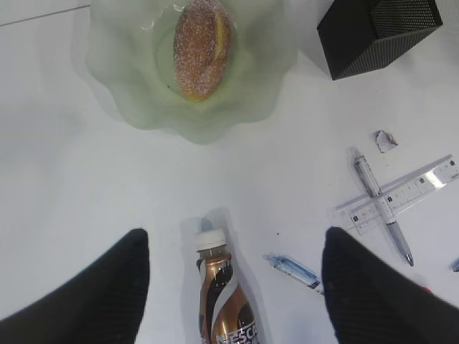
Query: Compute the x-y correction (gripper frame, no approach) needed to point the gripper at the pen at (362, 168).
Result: Right by 152 mm and down by 85 mm.
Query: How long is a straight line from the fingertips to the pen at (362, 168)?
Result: Roughly 335 mm.
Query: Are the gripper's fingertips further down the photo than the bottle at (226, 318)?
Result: No.
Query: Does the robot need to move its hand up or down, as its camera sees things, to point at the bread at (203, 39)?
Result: Up.
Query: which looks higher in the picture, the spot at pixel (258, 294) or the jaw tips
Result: The jaw tips.
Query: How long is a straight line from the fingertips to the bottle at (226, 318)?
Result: Roughly 249 mm.
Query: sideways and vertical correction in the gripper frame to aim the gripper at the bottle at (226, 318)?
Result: Left by 6 mm and down by 190 mm.
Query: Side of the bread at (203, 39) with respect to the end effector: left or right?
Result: Left.
